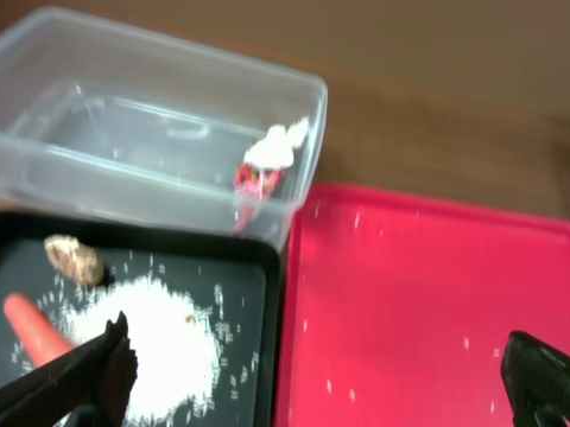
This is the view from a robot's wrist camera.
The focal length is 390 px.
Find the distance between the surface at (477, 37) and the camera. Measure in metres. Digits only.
0.541
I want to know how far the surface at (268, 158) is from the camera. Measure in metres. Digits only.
0.447
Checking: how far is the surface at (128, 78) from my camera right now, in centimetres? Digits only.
47.4
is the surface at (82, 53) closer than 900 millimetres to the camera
Yes
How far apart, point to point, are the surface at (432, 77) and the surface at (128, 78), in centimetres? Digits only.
44.8
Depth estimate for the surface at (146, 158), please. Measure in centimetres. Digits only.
45.4
